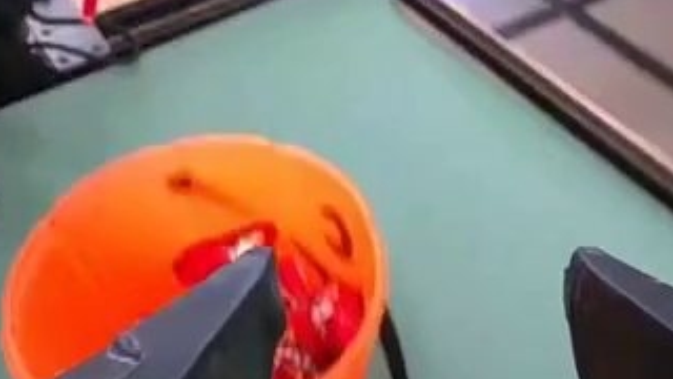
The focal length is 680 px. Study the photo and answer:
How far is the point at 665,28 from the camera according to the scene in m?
2.08

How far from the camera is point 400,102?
601 millimetres

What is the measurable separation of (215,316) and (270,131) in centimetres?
51.4

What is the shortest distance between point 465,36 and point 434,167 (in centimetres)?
16.7

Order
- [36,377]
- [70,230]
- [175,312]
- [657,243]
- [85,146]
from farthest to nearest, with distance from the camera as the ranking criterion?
[85,146] → [657,243] → [70,230] → [36,377] → [175,312]

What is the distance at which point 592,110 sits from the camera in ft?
1.83

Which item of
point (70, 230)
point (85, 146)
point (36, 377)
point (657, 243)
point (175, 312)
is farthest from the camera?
point (85, 146)

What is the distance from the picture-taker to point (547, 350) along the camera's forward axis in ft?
1.43

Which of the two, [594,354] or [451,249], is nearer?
[594,354]

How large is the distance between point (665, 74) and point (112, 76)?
1.75 meters

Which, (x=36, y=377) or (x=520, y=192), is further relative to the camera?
(x=520, y=192)

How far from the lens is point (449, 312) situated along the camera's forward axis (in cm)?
46.0

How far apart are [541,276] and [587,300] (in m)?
0.40

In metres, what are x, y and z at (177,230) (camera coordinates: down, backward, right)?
(0.025, -0.431, -0.098)

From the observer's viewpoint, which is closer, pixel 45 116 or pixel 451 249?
pixel 451 249

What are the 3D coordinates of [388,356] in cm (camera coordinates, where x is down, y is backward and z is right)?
(10.7, -44.1, 3.4)

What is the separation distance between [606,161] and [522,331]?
17.5 cm

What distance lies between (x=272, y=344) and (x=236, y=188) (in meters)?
0.32

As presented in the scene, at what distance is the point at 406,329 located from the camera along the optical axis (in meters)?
0.45

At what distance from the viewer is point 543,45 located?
206.0 centimetres

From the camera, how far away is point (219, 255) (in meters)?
0.42

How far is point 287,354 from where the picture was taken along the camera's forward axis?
1.241ft

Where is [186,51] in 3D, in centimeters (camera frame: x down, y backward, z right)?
(-13.4, -66.9, -14.5)
